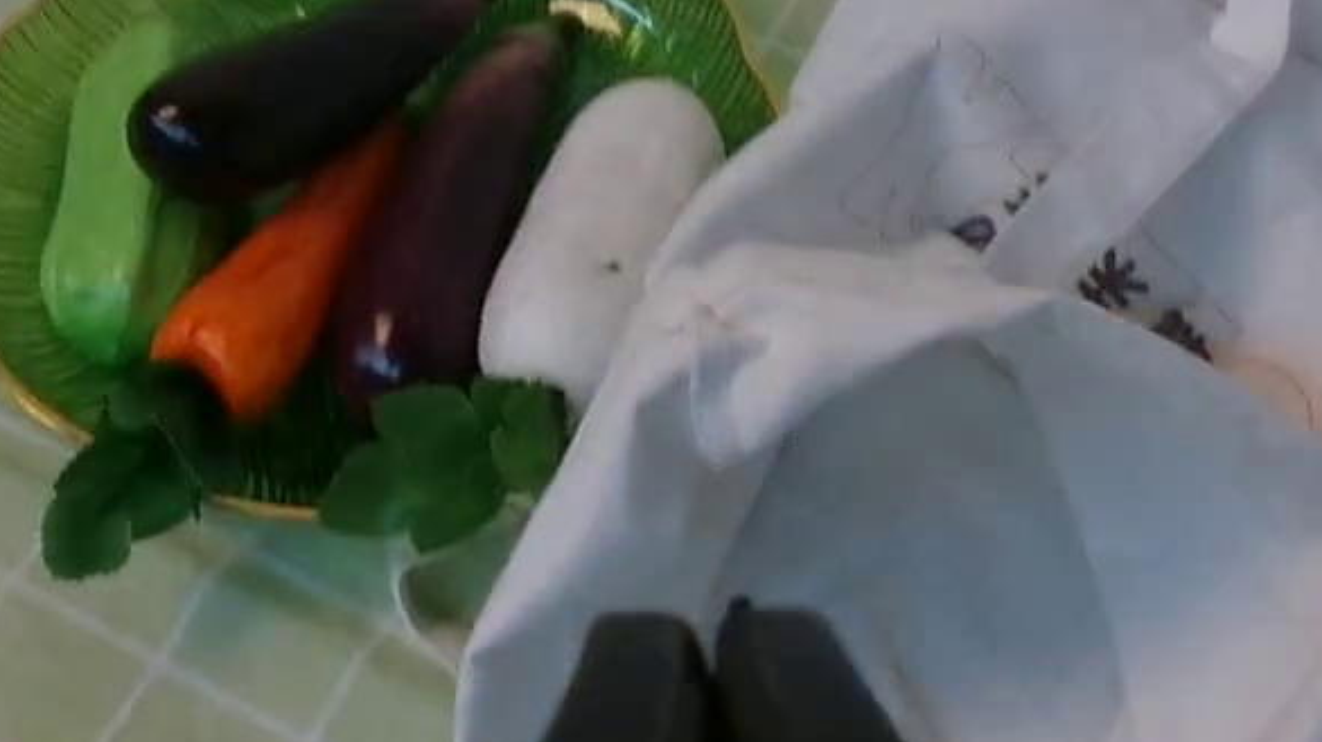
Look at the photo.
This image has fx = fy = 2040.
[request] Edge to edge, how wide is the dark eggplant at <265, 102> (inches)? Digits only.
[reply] 1.4
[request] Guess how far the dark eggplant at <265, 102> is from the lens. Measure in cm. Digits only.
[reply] 53.4
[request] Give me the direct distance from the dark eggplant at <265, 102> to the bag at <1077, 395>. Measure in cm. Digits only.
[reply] 22.4
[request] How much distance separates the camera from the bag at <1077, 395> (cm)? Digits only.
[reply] 52.6
